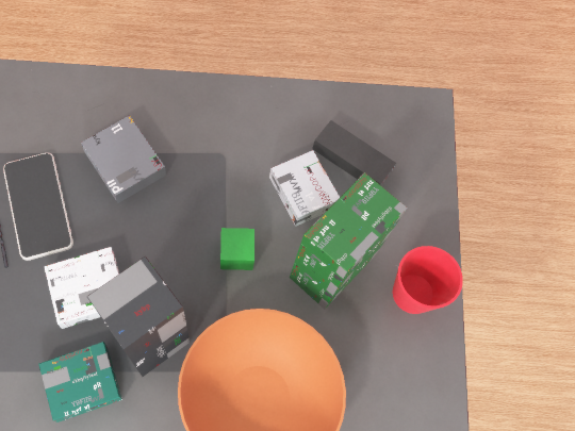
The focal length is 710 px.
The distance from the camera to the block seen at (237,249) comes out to 886 mm.
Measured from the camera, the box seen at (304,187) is 935 mm away.
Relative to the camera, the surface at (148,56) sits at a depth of 1777 mm.
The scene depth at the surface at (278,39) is 1827 mm.
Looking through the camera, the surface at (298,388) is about 867 mm away.
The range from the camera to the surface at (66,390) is 819 mm.
